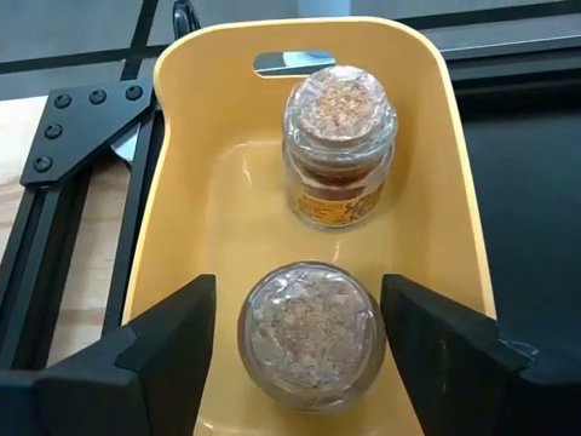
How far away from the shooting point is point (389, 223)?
0.166 meters

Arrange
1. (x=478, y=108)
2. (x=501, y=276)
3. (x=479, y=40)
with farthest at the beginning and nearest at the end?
(x=479, y=40), (x=478, y=108), (x=501, y=276)

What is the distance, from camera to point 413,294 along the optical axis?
9.1 cm

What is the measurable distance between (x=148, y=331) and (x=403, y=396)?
0.350 feet

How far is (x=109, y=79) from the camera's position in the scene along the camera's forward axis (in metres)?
1.470

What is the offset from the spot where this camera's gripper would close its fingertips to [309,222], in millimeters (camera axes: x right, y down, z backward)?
(5, -18, -59)

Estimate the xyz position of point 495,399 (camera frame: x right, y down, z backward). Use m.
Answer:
(0.032, 0.029, -0.064)

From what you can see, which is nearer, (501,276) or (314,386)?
(314,386)

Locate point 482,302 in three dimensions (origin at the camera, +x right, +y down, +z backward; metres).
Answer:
(0.046, 0.020, -0.098)

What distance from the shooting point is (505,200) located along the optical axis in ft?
0.579

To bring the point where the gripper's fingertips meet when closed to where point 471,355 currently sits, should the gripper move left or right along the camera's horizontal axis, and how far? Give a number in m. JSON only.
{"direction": "right", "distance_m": 0.028}

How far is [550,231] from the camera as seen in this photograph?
168mm

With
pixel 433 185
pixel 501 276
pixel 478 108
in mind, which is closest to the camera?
pixel 433 185

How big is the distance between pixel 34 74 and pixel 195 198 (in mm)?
1793

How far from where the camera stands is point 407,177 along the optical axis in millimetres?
161

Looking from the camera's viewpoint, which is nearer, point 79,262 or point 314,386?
point 314,386

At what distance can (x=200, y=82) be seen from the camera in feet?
0.527

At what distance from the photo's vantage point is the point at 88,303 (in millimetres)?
171

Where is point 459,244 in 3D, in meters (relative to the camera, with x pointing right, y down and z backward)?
(0.047, 0.007, -0.112)

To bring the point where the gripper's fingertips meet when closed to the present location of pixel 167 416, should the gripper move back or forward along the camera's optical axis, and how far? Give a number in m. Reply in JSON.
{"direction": "back", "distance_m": 0.043}

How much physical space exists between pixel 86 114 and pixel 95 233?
0.061m

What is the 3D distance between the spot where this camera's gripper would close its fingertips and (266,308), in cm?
1.1

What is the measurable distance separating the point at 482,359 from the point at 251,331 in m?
0.059

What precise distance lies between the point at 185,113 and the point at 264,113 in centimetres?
3.7

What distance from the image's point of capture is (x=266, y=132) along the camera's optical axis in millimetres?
189

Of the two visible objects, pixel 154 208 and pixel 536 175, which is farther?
pixel 536 175

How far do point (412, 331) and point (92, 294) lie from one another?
0.144m
